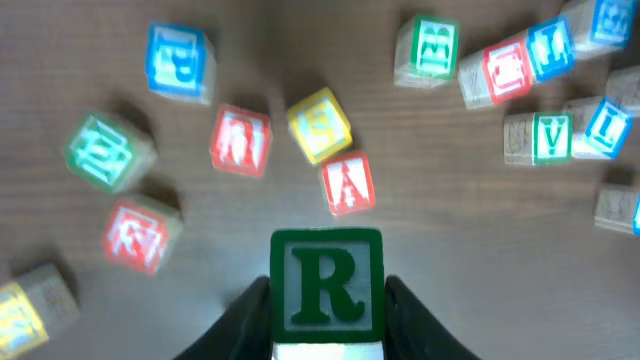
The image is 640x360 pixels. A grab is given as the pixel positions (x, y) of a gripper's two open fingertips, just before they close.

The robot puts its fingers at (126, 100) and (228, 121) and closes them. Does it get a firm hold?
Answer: No

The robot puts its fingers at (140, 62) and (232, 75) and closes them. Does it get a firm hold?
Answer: Yes

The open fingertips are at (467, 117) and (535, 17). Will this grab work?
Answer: Yes

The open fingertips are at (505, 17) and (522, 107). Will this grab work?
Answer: Yes

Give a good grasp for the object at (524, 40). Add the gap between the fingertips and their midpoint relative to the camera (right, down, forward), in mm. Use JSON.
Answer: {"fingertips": [[497, 27], [515, 108]], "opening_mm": 59, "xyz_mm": [134, -81, 234]}

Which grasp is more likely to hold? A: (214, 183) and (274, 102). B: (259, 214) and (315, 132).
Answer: A

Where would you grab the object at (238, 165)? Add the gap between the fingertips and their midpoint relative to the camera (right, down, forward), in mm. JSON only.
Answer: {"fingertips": [[203, 131], [286, 153]], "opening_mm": 55, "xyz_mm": [-51, -25, 214]}

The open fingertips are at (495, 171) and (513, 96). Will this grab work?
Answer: No

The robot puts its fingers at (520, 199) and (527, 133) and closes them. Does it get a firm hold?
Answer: No

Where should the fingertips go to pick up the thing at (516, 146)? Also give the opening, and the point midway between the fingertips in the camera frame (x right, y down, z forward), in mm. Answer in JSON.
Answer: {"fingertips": [[516, 177], [535, 103]], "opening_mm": 56, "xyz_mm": [152, -30, 241]}

